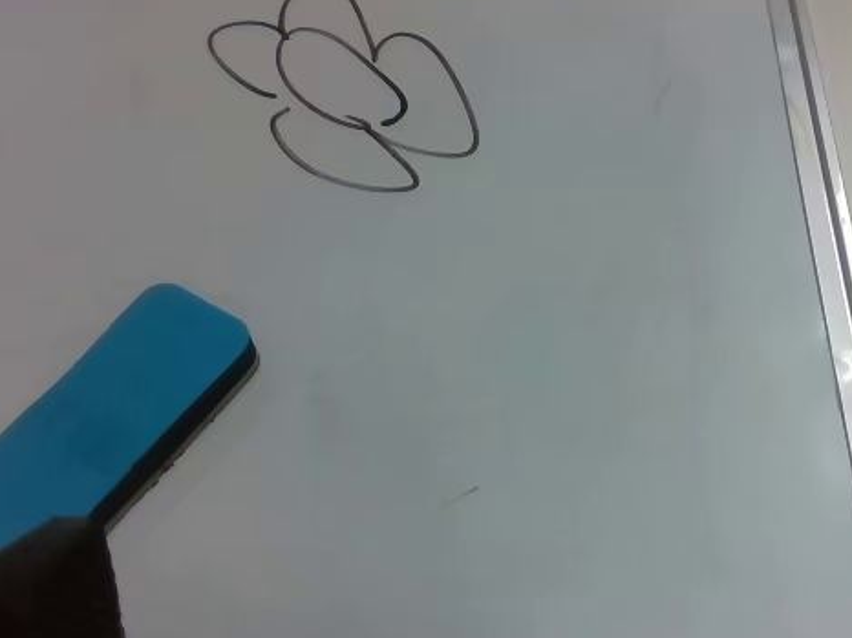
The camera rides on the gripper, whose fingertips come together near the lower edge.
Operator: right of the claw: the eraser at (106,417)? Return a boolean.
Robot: false
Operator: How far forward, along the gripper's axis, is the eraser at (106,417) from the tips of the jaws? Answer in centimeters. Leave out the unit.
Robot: 26.9
